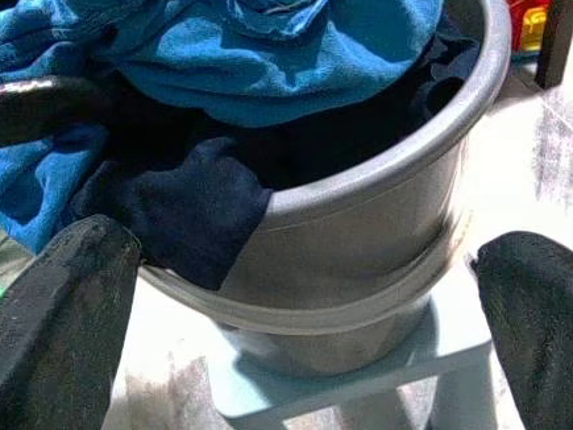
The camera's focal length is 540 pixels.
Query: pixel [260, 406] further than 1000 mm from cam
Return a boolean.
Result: False
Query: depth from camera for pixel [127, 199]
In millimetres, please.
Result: 258 mm.
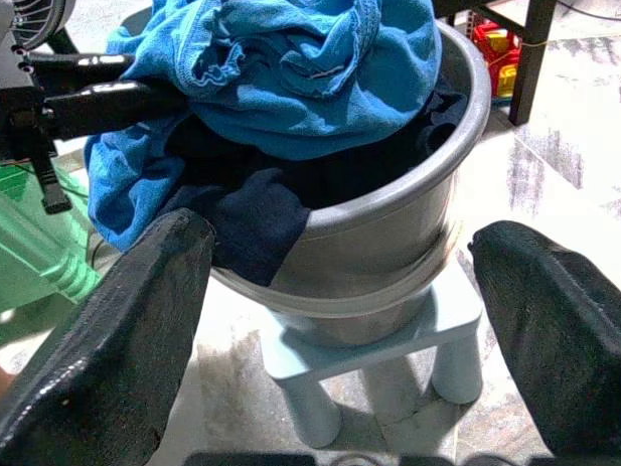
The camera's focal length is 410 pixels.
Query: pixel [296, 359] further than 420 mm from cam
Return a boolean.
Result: True
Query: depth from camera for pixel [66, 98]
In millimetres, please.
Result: 217 mm.
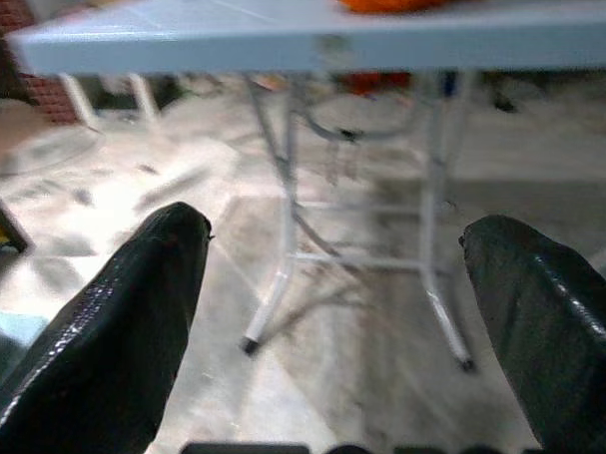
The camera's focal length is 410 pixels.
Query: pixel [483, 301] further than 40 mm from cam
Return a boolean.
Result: True
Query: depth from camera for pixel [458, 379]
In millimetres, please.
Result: 849 mm.
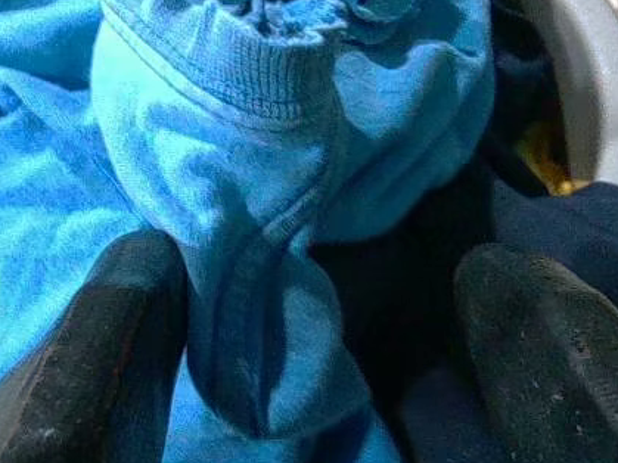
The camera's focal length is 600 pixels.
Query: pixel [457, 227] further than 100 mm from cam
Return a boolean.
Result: True
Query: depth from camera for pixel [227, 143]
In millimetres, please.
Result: 87 mm.
